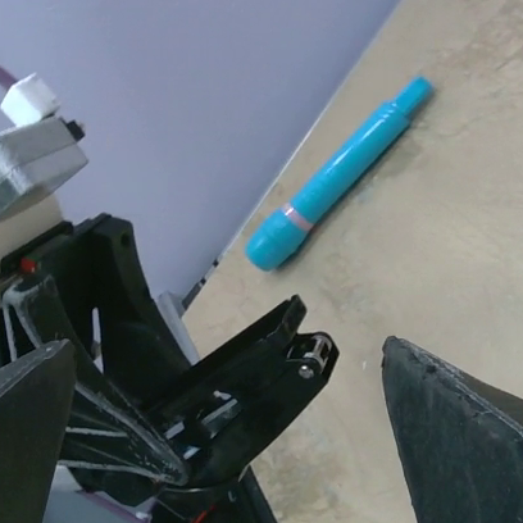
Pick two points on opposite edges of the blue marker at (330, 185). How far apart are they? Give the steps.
Actual size ≈ 23.4 cm
Endpoints: (253, 263), (431, 84)
Size in the image = √((431 - 253)² + (263 - 84)²) = 252 px
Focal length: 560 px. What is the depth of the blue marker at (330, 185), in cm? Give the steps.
Depth = focal length × actual size / size in the image = 560 × 23.4 / 252 = 52.0 cm
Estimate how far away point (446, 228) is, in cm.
43.6
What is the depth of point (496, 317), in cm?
37.2
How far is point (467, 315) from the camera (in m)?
0.390
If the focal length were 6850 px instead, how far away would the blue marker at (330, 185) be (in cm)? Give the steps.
Depth = focal length × actual size / size in the image = 6850 × 23.4 / 252 = 636.1 cm
